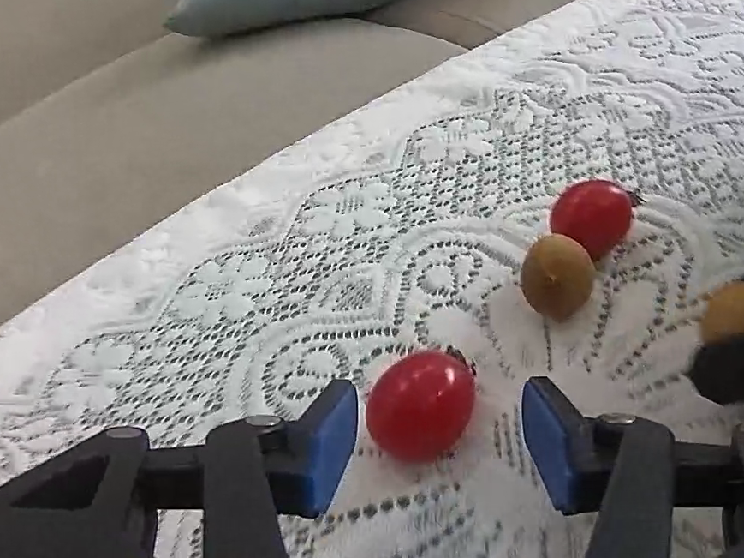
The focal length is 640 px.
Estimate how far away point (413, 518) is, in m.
0.170
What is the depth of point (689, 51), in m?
0.385
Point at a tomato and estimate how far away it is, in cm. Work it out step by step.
Location: (422, 397)
Opposite edges: (420, 351), (420, 461)
Span in the image = 461 - 351 = 110 px
Real span: about 3.2 cm
Depth = focal length * real span / span in the image = 640 * 3.2 / 110 = 18.6 cm
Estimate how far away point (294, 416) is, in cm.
21.4
